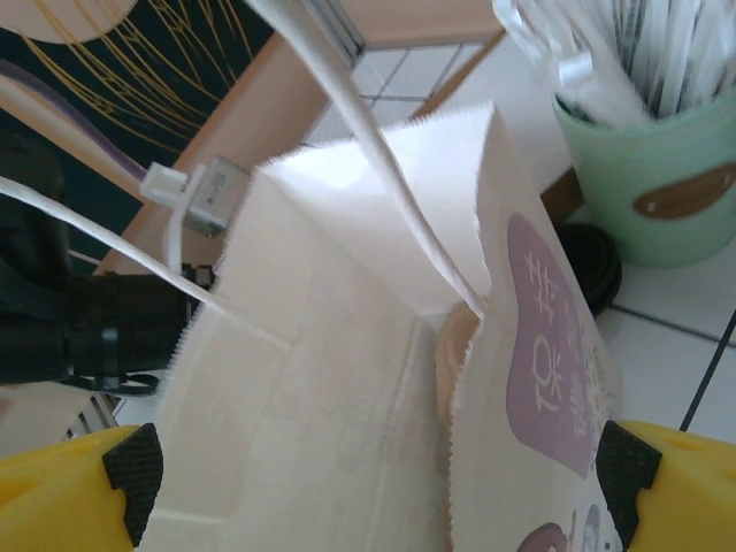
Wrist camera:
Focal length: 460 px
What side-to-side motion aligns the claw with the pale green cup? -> Approximately 20.5cm to the right.
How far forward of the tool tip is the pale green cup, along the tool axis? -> Around 22.1cm to go.
